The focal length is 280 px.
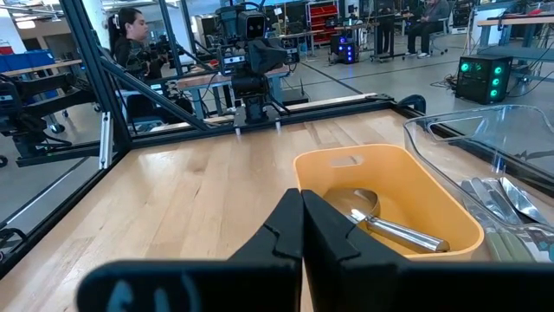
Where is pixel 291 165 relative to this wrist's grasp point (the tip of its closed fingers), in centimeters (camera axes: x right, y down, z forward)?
(1.8, 0.0, 42.9)

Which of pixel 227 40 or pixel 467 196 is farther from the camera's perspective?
pixel 227 40

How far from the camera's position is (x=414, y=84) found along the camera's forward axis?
156.85 inches

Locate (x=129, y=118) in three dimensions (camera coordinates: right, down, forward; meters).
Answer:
(-0.404, -0.102, 0.772)

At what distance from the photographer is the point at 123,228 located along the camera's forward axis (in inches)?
16.60

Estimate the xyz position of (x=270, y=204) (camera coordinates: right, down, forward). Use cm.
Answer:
(-0.9, 7.5, 42.6)

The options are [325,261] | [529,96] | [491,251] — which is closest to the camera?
[325,261]

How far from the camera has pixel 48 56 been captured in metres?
4.612

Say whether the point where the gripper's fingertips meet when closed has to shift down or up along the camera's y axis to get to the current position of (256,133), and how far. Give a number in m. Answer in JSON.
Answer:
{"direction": "up", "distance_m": 0.076}

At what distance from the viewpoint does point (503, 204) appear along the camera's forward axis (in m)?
0.348

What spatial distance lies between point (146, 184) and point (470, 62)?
3757 millimetres

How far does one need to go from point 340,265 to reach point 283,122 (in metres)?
0.697

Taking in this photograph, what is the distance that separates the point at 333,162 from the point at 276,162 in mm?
176

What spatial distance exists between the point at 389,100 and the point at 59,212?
78.0 cm

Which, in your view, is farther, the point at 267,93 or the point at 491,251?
the point at 267,93

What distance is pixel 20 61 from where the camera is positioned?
422.1 cm

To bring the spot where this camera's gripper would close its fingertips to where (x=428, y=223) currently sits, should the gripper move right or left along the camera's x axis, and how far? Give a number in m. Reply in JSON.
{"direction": "right", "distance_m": 0.150}

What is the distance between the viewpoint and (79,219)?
0.464m

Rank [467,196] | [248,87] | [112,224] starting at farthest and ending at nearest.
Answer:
[248,87] → [112,224] → [467,196]

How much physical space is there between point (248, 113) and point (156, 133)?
266mm

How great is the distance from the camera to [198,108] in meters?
1.972

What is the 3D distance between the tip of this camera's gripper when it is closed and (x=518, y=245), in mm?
304

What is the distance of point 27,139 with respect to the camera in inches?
28.64

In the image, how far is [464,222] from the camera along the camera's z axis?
0.235 m

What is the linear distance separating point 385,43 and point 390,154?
6038 mm

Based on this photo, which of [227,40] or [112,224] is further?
[227,40]

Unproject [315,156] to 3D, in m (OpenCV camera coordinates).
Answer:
(0.053, 0.002, 0.387)
